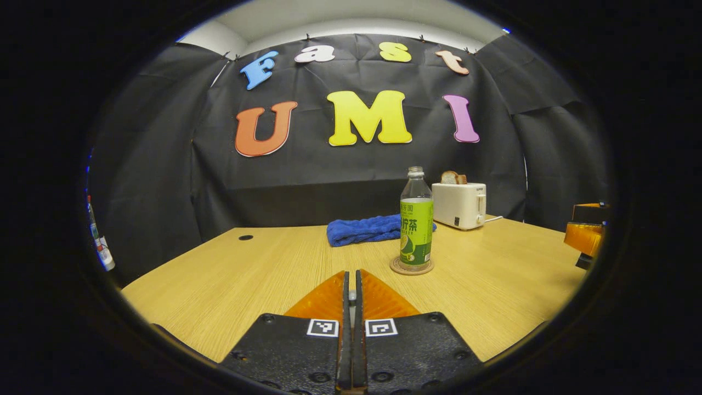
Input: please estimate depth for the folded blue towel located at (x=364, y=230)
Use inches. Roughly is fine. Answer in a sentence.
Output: Measured from the camera, the folded blue towel located at (x=364, y=230) is 18 inches away.
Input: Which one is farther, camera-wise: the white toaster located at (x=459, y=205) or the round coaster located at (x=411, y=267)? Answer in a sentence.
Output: Looking at the white toaster located at (x=459, y=205) and the round coaster located at (x=411, y=267), the one further back is the white toaster.
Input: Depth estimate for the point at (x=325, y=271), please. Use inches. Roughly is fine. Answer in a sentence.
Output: The point at (x=325, y=271) sits 12 inches from the camera.
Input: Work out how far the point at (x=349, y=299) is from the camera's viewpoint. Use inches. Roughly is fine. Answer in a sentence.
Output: The point at (x=349, y=299) is at a depth of 4 inches.
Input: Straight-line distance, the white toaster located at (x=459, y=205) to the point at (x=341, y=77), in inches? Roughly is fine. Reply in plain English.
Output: Straight-line distance, the white toaster located at (x=459, y=205) to the point at (x=341, y=77): 31 inches.
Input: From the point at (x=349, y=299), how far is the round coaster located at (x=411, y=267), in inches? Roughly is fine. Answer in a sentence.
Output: The distance separating the point at (x=349, y=299) and the round coaster located at (x=411, y=267) is roughly 9 inches.
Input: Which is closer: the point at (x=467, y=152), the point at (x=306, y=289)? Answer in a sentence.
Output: The point at (x=467, y=152) and the point at (x=306, y=289) differ in depth, and the closer of them is the point at (x=306, y=289).
